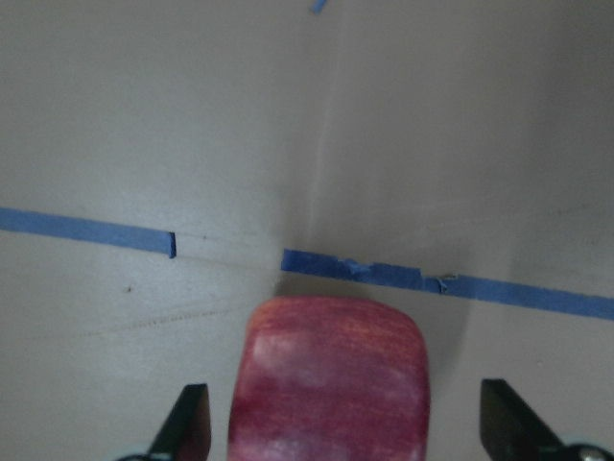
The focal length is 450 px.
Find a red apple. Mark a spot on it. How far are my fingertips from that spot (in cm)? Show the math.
Where the fingertips would meet: at (341, 391), depth ≈ 16.0 cm
Red apple: at (331, 388), depth ≈ 13.7 cm
Forward = object depth − fingertip depth = 13.7 − 16.0 = -2.3 cm
Right of the fingertips ≈ -0.5 cm
Down from the fingertips ≈ -0.9 cm
Distance = √(forward² + right² + down²) = √((-2.3)² + (-0.5)² + (-0.9)²) = 2.5 cm
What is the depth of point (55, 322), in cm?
20.3
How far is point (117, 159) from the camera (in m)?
0.18
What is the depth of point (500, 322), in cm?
19.4
